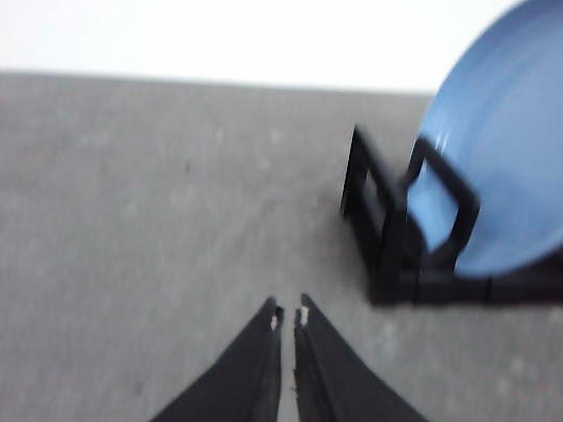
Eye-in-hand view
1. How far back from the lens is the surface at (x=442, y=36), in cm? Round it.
Approximately 70 centimetres.
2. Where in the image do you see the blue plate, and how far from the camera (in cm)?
(x=534, y=134), 33 centimetres
